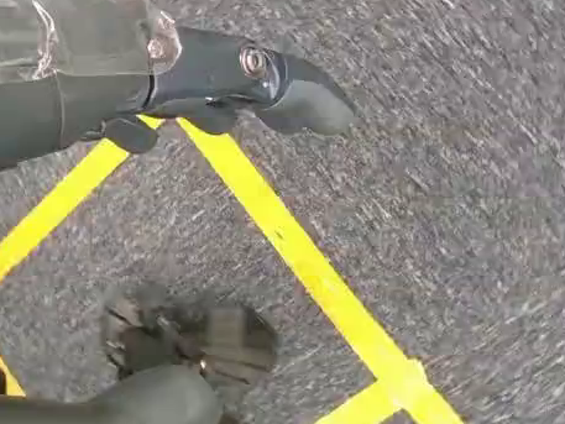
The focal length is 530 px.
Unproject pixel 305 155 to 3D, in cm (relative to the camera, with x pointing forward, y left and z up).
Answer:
(70.5, -2.8, 7.4)

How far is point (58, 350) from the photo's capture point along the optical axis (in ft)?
2.315

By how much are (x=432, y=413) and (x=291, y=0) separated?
1.851 ft

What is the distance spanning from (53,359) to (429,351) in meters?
0.501

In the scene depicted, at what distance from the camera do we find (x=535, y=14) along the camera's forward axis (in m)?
0.697

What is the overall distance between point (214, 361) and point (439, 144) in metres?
0.388

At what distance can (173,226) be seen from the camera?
2.334 ft

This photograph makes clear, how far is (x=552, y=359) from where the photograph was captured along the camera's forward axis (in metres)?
0.636

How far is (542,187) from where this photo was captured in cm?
66.6

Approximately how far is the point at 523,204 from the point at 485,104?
133 millimetres

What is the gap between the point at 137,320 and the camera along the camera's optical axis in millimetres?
657

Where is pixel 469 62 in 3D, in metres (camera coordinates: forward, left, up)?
(0.699, -0.232, 0.187)

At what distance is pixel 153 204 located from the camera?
0.719 m

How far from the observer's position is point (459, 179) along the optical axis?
67.8 centimetres

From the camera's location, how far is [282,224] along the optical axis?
2.276ft

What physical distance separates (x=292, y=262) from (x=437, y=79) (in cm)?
29.6

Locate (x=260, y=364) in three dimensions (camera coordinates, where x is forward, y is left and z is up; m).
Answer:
(0.644, 0.029, -0.187)

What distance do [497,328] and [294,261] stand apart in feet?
0.834
